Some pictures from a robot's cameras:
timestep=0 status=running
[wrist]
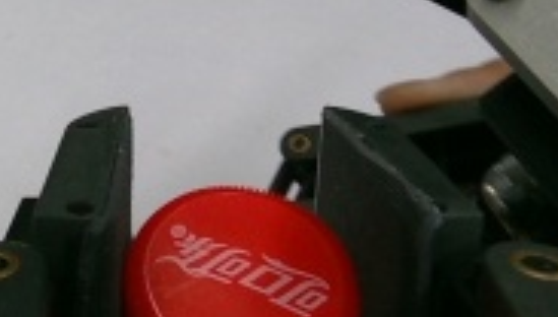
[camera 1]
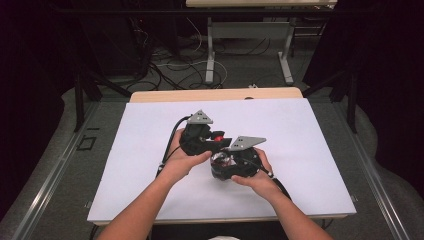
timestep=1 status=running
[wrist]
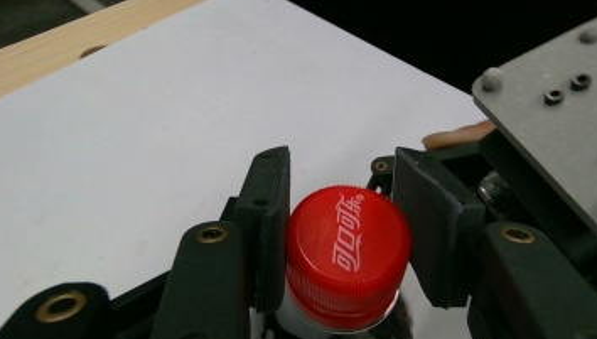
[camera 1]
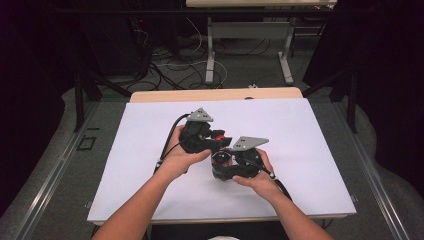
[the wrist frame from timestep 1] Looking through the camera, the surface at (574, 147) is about 3.4 inches away.
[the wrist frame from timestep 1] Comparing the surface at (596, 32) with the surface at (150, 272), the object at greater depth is the surface at (150, 272).
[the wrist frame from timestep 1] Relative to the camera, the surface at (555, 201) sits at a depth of 4.0 inches.
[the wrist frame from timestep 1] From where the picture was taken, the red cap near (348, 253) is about 3.4 inches away.
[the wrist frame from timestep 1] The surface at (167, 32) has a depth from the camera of 17.1 inches.
